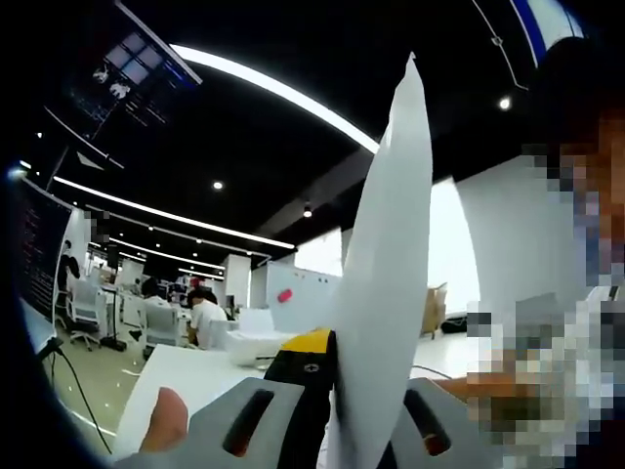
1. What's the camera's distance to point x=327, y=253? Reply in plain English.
In camera coordinates, point x=327, y=253 has a depth of 4.32 meters.
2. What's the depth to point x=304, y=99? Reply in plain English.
The distance between the lens and point x=304, y=99 is 1.45 meters.
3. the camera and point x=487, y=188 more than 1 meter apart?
yes
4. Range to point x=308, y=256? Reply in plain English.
From where the picture was taken, point x=308, y=256 is about 4.77 meters away.
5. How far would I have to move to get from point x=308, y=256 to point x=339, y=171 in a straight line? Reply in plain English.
A straight line from point x=308, y=256 to point x=339, y=171 would be 2.47 meters long.
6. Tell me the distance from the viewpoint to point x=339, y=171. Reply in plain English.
The range from the camera to point x=339, y=171 is 2.85 meters.
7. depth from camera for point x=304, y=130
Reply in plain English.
Looking through the camera, point x=304, y=130 is about 2.17 meters away.
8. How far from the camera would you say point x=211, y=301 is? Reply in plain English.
Point x=211, y=301 sits 1.88 meters from the camera.
